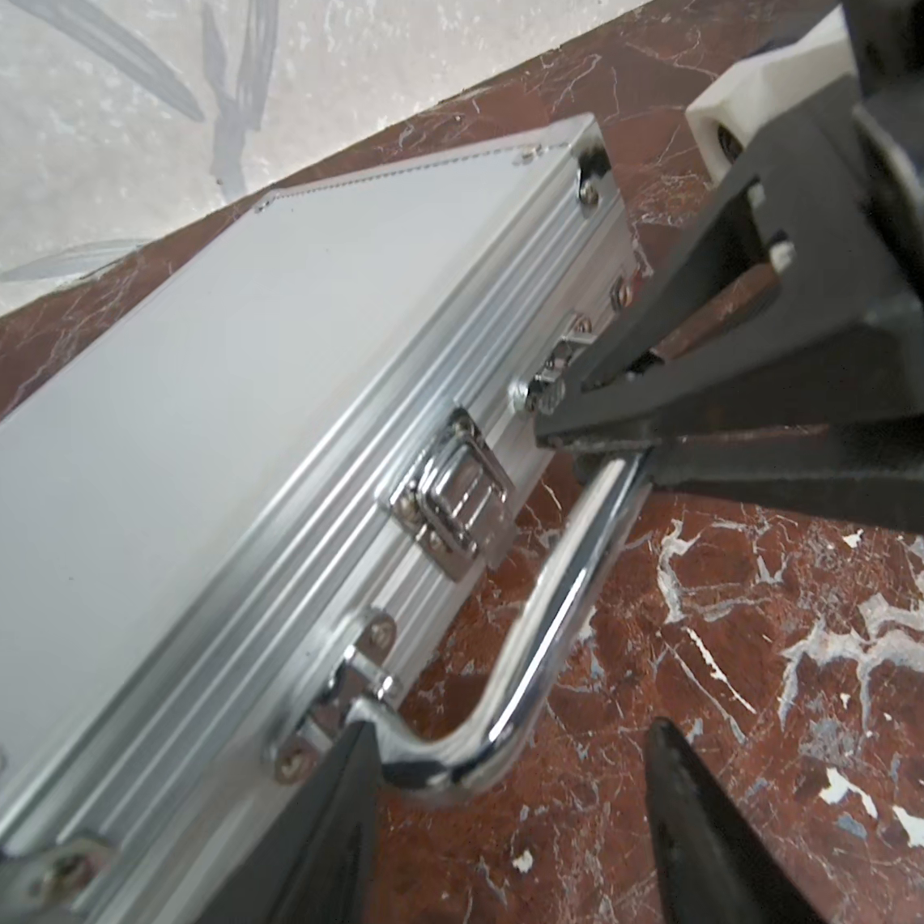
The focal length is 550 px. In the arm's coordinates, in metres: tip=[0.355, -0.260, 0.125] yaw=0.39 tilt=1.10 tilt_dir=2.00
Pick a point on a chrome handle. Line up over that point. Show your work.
Chrome handle: at (576, 598)
Spot straight below the gripper: (509, 749)
Gap right in the image: about 0.014 m
Gap up in the image: about 0.023 m
Image right, in the arm's axes = (cos(yaw), sin(yaw)) = (cos(0.39), sin(0.39)) = (0.925, 0.380)
Image up, in the arm's axes = (-sin(yaw), cos(yaw)) = (-0.380, 0.925)
Move = gap right * image right + gap up * image up = 0.014 * (0.925, 0.380) + 0.023 * (-0.380, 0.925) = (0.004, 0.027) m
Target = tip + move = (0.355, -0.260) + (0.004, 0.027) = (0.359, -0.233) m
Length of the move = sqrt(0.004^2 + 0.027^2) = 0.027 m
Lined up before the move (within 0.02 m)? 0.027 >= 0.02, so no
